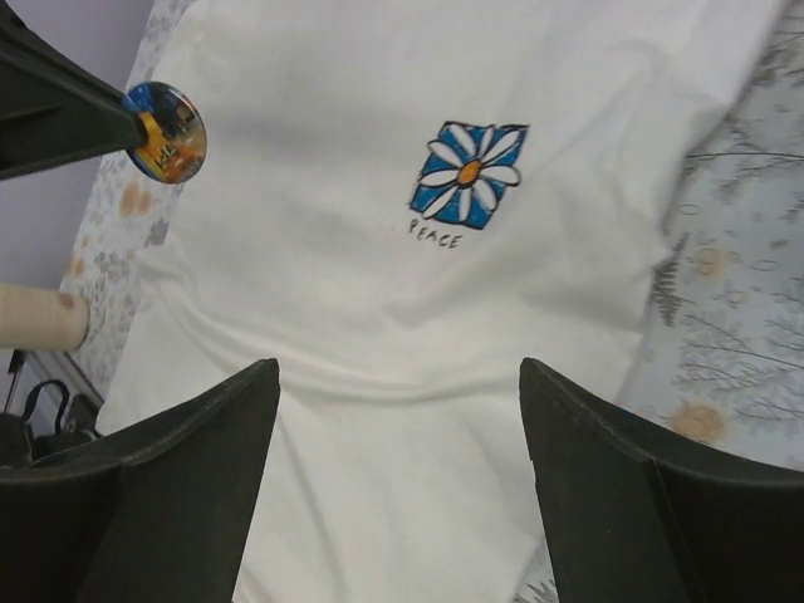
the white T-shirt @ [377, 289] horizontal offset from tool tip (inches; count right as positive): -0.7
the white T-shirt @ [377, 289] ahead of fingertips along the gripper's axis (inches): 6.3
